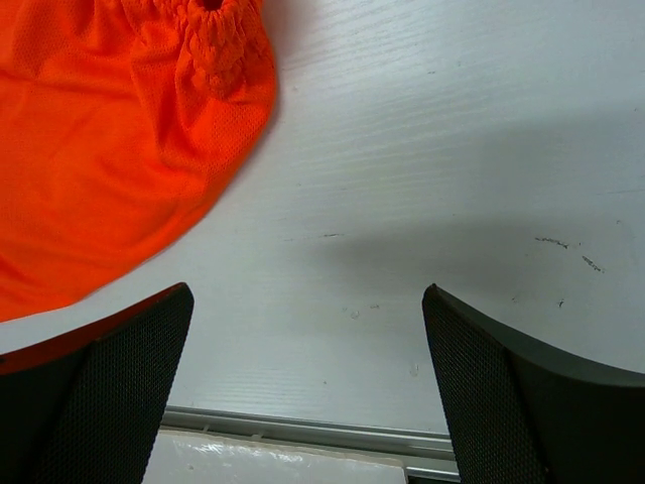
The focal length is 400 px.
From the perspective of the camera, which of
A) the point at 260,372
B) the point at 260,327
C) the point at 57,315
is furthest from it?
the point at 57,315

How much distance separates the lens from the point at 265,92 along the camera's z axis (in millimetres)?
189

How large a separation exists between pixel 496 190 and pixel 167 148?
16.8 cm

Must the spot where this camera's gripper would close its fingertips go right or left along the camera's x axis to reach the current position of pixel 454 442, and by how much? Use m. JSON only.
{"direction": "right", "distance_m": 0.045}

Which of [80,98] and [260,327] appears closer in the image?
[80,98]

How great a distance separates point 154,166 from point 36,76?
0.290ft

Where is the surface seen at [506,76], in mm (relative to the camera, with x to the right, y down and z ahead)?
(78, -73, 166)

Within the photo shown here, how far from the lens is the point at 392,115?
0.614 ft

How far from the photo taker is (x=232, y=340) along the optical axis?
0.29 m

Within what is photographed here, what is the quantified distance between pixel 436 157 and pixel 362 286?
0.09m

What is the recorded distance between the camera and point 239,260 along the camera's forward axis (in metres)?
0.26

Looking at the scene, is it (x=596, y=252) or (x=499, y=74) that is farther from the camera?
(x=596, y=252)

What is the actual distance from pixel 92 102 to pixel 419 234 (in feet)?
0.67

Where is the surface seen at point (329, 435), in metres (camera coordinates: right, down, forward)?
(0.005, 0.150, 0.315)

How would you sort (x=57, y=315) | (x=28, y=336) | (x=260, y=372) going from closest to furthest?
(x=260, y=372)
(x=57, y=315)
(x=28, y=336)

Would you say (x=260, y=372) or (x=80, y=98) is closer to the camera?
(x=80, y=98)

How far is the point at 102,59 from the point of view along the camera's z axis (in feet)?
0.71

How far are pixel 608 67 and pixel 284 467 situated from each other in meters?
0.35

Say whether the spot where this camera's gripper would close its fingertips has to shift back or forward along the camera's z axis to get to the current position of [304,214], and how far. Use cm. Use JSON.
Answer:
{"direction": "forward", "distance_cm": 7.7}

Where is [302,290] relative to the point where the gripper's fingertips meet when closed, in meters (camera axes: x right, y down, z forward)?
(-0.006, 0.011, 0.103)

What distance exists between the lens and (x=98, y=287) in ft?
1.01

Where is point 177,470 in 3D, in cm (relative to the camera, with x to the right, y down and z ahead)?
(-14.9, 22.8, 40.0)

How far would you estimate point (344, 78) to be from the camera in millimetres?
186

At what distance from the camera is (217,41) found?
0.15m

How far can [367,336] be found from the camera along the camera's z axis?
254mm

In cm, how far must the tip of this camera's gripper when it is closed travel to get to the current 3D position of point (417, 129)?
9.7

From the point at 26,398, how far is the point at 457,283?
19.6 cm
